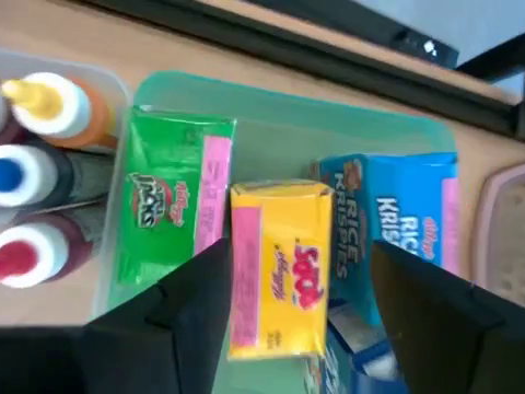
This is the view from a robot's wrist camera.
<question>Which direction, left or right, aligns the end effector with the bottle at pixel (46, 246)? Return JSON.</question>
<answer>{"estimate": "left"}</answer>
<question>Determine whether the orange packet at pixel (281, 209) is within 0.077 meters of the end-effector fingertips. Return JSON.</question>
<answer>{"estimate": true}</answer>
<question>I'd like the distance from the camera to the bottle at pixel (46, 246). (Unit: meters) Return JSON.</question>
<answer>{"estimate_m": 0.16}</answer>
